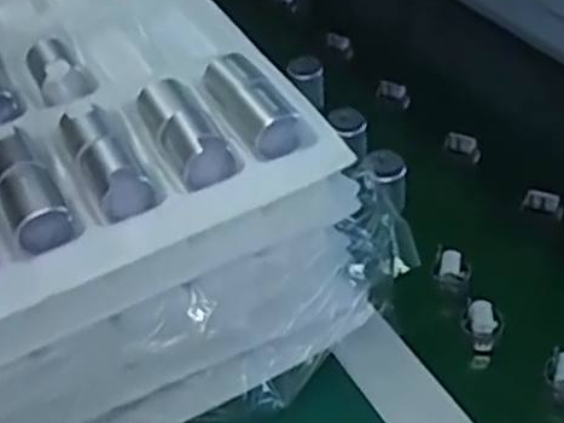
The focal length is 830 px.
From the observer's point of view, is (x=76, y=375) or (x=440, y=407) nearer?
(x=76, y=375)

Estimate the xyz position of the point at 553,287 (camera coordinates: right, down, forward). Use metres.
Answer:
(0.178, 0.049, 0.545)

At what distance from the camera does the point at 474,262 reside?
0.556m

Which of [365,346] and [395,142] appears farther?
[395,142]

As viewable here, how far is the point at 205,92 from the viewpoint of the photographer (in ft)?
1.530

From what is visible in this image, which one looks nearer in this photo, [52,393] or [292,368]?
[52,393]

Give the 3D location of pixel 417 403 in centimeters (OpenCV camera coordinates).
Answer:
(7.8, 11.0, 47.8)

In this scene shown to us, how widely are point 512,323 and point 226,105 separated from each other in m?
0.229

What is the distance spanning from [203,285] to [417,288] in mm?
169

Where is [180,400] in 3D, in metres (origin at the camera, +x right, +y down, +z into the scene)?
(-0.056, 0.104, 0.453)

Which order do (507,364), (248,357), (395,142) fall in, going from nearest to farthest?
(248,357)
(507,364)
(395,142)

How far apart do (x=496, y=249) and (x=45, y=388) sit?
31.5cm

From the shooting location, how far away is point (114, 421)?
1.449 ft

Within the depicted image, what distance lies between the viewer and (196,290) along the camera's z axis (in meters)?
0.422

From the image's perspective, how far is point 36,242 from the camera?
409 millimetres

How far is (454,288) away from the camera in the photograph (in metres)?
0.538

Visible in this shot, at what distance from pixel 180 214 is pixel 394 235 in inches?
4.86

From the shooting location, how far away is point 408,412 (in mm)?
472

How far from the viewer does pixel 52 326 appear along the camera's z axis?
391 mm

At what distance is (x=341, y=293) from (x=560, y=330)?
0.157 m

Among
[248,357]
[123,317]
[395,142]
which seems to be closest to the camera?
[123,317]

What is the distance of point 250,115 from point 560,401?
0.786ft

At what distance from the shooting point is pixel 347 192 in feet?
1.447
